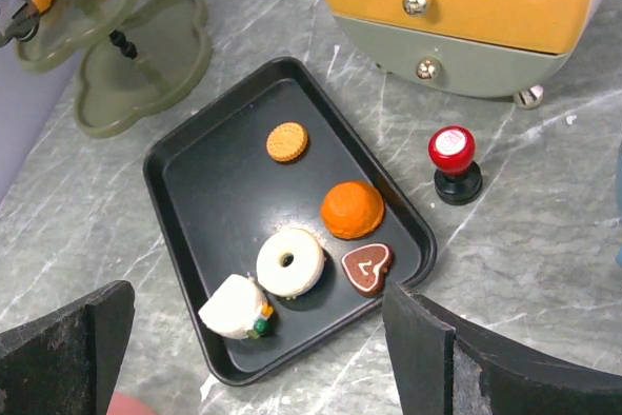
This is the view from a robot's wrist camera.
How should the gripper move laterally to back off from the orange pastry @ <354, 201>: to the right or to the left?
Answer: Left
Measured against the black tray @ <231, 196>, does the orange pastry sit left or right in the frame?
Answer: Right
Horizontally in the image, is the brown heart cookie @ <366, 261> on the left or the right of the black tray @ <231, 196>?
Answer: Right
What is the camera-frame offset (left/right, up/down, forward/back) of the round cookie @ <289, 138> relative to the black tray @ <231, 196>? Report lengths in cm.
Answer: Right 6.9 cm, up 6.4 cm, back 1.9 cm
